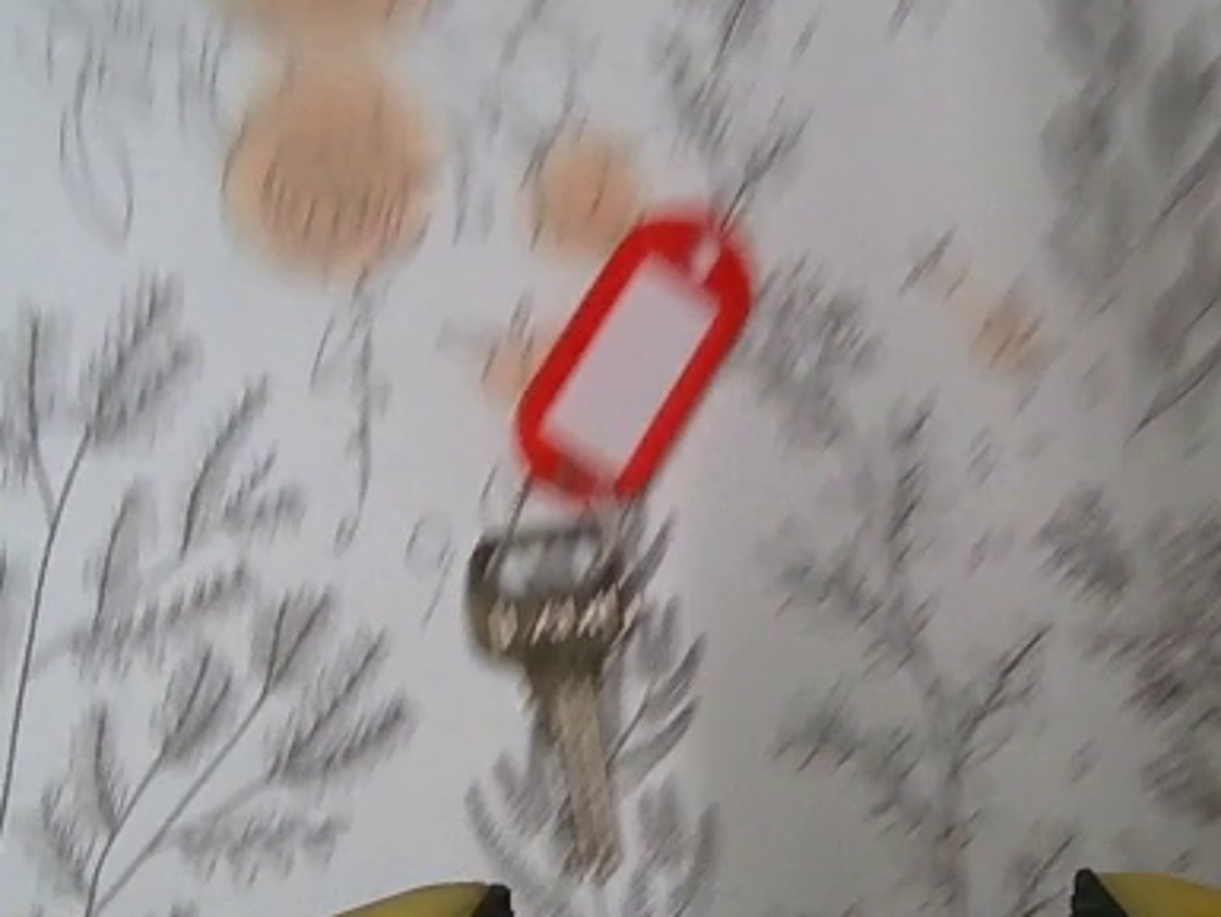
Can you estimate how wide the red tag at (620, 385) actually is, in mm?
22
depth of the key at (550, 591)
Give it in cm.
18.5
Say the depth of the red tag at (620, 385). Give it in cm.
18.8
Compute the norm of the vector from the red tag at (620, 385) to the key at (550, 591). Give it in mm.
33
